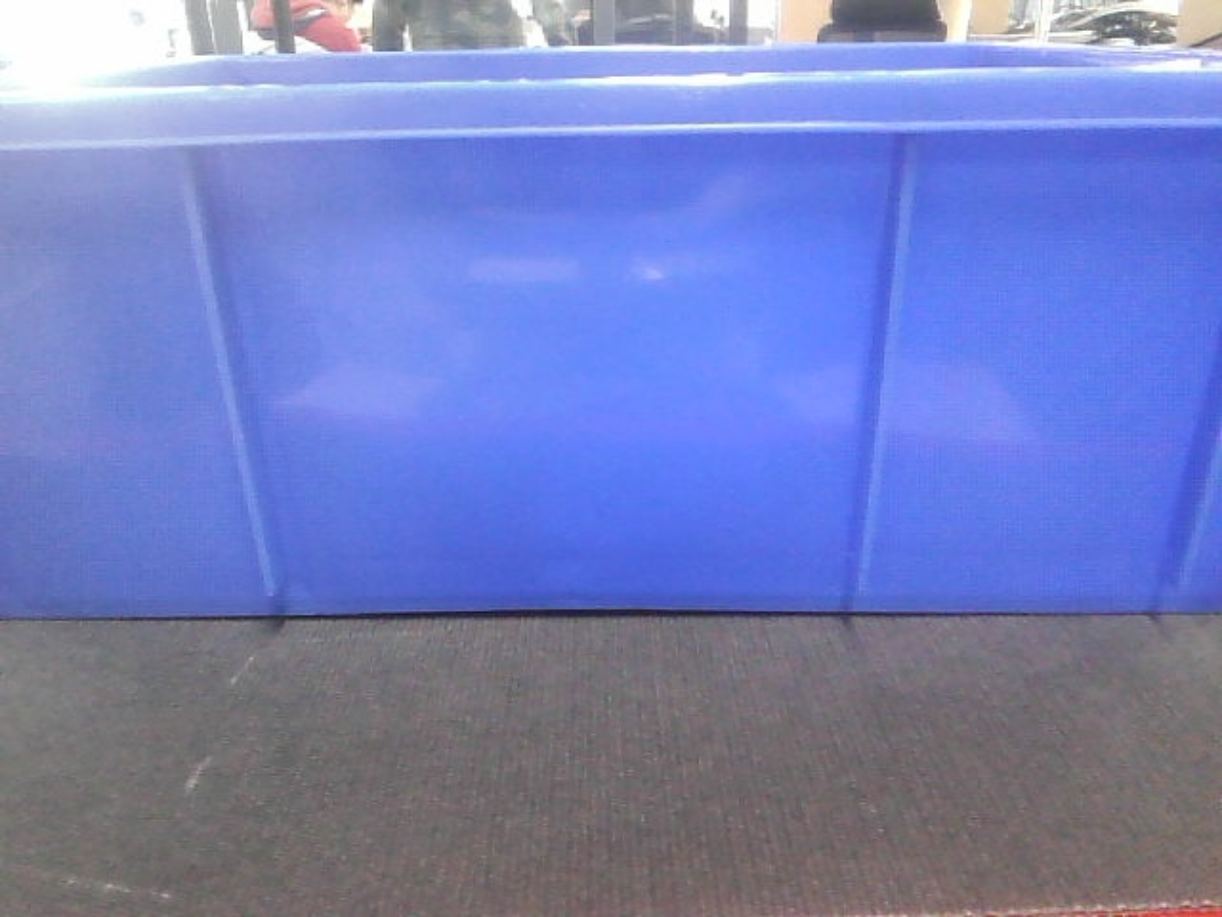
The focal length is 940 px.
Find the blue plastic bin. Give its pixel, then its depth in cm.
(757, 329), 27.4 cm
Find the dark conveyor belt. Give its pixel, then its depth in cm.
(453, 761), 26.1 cm
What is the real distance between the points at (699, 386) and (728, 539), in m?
0.054
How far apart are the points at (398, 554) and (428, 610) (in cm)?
2.5
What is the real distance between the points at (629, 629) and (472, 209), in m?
0.148
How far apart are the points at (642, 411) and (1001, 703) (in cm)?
13.7
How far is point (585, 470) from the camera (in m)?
0.295
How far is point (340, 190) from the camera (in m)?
0.262
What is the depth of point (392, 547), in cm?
30.9
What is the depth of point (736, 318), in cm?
27.3
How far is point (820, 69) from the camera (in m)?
0.552
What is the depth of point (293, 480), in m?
0.301
